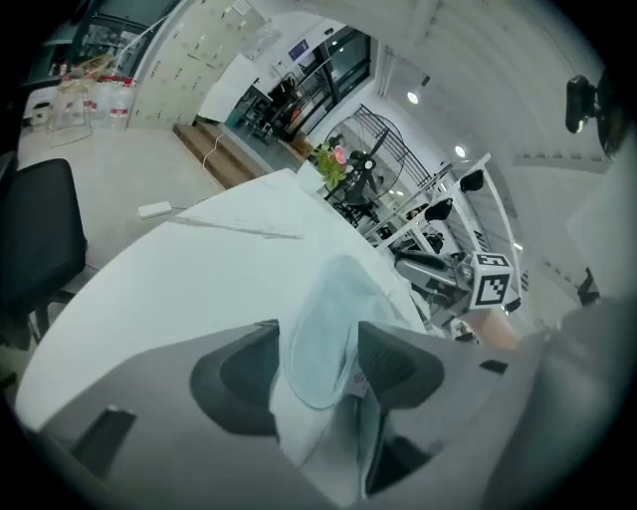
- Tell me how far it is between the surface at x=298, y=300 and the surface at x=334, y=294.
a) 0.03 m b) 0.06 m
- b)
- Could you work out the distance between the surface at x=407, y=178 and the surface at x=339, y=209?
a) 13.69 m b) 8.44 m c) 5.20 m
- c)
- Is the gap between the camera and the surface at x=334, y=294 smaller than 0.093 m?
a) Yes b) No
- b)
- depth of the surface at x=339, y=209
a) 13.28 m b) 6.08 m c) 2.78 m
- c)
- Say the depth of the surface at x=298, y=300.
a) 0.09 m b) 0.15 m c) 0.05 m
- b)
